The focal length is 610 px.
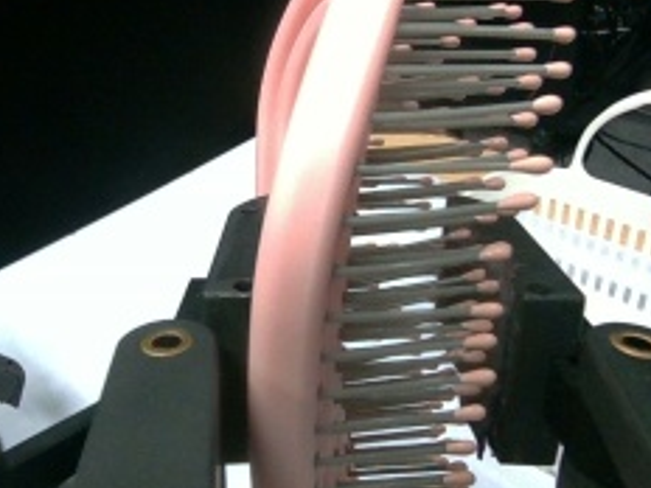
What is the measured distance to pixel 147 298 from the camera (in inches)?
17.16

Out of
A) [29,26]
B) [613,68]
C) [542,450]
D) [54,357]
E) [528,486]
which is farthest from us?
[613,68]

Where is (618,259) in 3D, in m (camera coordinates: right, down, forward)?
(0.158, 0.008, 0.335)

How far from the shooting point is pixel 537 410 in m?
0.081

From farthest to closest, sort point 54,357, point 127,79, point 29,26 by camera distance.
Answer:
point 127,79 > point 29,26 > point 54,357

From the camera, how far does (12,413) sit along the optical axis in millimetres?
363

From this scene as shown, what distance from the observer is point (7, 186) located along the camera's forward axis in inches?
46.80

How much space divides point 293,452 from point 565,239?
1.038ft

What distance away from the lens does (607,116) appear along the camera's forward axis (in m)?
0.300

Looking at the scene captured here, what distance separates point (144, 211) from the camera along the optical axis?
0.529 metres

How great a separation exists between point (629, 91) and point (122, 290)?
182.6 centimetres

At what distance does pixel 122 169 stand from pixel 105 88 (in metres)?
0.200

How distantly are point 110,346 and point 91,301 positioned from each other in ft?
0.179

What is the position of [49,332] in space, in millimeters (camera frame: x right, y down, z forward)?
(-191, 61, 417)

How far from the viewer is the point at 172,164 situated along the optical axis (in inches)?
58.83

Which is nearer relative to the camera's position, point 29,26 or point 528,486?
point 528,486

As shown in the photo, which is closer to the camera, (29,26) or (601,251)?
(601,251)

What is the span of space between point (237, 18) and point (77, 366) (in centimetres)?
120.7

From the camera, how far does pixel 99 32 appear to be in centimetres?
120.5

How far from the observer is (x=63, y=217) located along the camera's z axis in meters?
1.316

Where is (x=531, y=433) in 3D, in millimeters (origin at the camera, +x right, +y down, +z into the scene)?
(27, 25, 82)

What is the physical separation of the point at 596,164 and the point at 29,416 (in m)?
1.641

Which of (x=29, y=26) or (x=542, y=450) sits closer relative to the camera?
(x=542, y=450)
